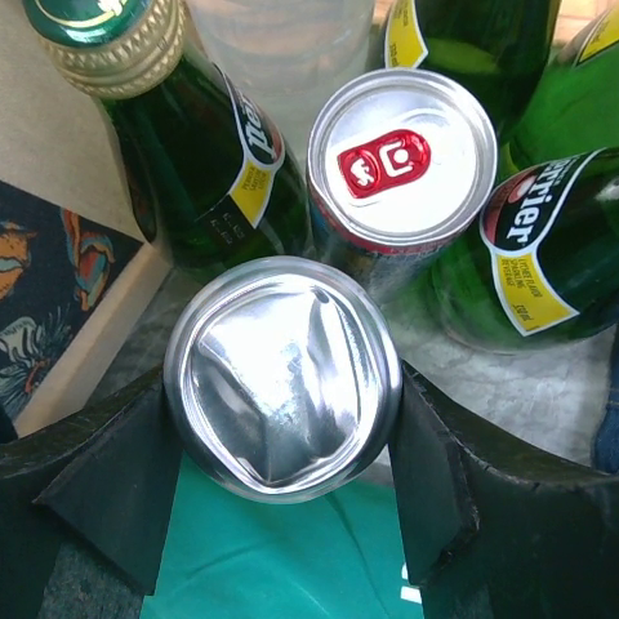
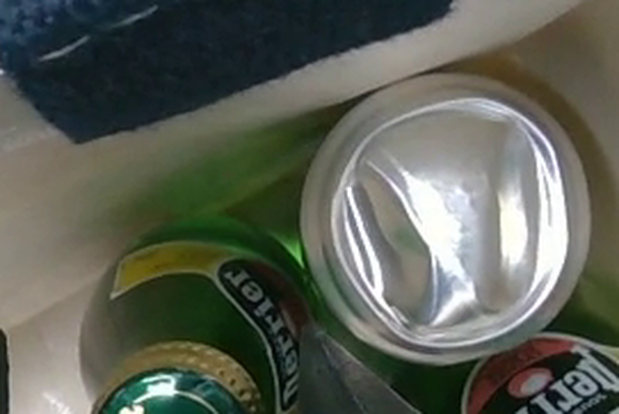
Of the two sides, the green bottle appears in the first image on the right.
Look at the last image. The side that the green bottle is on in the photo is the left.
